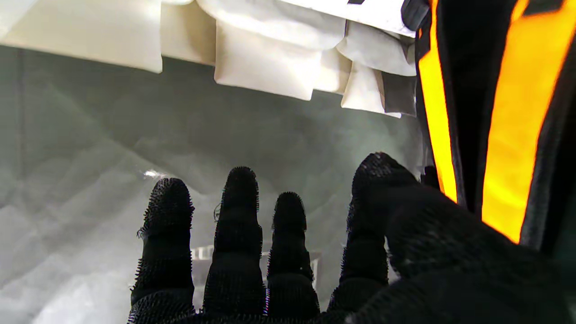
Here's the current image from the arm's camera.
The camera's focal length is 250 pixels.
### Depth estimate for the spot at pixel (108, 107), please.
[A] 75.4 cm [B] 50.1 cm
[B] 50.1 cm

### Depth estimate for the spot at pixel (157, 135), please.
[A] 97.5 cm [B] 55.1 cm [C] 31.2 cm
[B] 55.1 cm

### Depth estimate for the spot at pixel (243, 129), please.
[A] 38.3 cm [B] 66.3 cm [C] 114.6 cm
[B] 66.3 cm

### Depth estimate for the spot at pixel (107, 86), please.
[A] 102.8 cm [B] 34.7 cm [C] 71.6 cm [D] 49.8 cm
[D] 49.8 cm

### Depth estimate for the spot at pixel (201, 277), please.
[A] 66.2 cm [B] 93.2 cm
[A] 66.2 cm

### Depth estimate for the spot at pixel (268, 79), please.
[A] 207.8 cm [B] 119.7 cm [C] 69.0 cm
[C] 69.0 cm

### Depth estimate for the spot at pixel (392, 155), please.
[A] 100.6 cm [B] 56.2 cm
[A] 100.6 cm

### what's the real distance the spot at pixel (157, 135) to the spot at pixel (201, 277)
[A] 24.4 cm [B] 15.2 cm [C] 62.6 cm [D] 39.1 cm
[D] 39.1 cm

